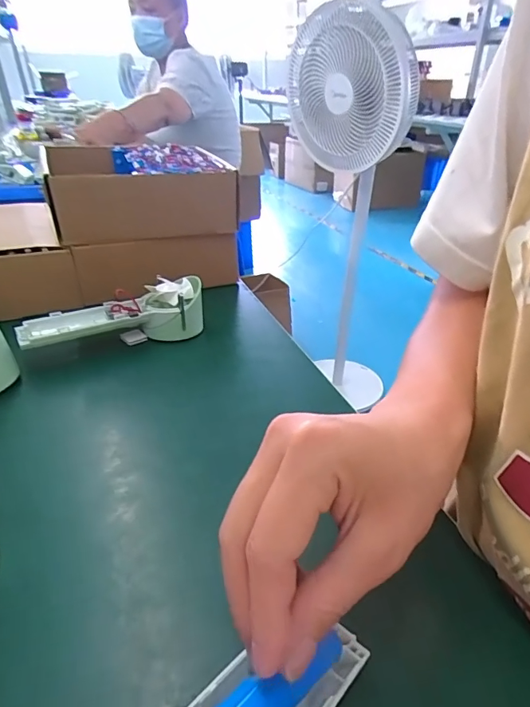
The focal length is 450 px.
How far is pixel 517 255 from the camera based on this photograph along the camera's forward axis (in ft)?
0.70

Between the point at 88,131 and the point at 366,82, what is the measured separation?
67.2 centimetres

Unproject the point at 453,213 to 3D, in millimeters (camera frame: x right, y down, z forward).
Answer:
(121, -89, 290)

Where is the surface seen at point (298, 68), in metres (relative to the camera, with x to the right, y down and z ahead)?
(0.089, -0.719, 1.196)

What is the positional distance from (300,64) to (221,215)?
0.86 m

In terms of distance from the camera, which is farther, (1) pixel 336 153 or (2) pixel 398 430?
(1) pixel 336 153

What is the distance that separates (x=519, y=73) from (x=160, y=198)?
14.71 inches

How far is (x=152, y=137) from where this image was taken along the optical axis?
4.672 feet

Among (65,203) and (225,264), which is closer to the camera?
(65,203)

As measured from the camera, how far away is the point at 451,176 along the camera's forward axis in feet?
0.95

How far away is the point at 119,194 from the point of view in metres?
0.50

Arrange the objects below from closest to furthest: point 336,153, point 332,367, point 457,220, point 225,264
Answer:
point 457,220, point 225,264, point 336,153, point 332,367

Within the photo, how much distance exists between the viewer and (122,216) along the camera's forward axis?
19.92 inches

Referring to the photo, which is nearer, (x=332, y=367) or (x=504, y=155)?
(x=504, y=155)

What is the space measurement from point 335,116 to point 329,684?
1.21 meters

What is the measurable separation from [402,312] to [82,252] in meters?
2.47

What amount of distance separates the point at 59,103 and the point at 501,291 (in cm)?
276.0

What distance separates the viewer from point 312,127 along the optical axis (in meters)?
1.18

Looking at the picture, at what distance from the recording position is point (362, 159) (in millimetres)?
1173

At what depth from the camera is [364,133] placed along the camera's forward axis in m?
1.15

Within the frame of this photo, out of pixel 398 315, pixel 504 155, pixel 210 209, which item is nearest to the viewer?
pixel 504 155

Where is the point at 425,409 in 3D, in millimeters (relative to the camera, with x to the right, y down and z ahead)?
(79, 28, 216)

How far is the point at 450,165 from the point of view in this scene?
0.29 metres
